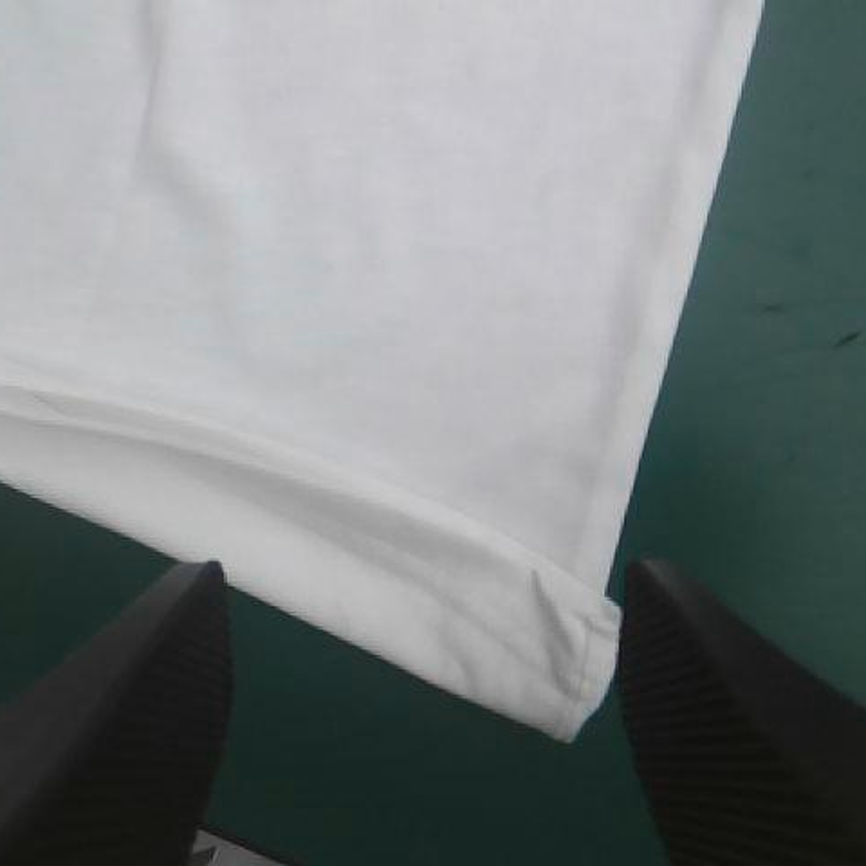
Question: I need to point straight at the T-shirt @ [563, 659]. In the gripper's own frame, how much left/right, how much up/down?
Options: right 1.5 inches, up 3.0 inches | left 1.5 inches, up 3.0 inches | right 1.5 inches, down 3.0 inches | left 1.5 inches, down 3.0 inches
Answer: right 1.5 inches, down 3.0 inches

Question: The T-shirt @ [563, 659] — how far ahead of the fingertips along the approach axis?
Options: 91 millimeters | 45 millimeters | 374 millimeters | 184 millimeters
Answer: 91 millimeters

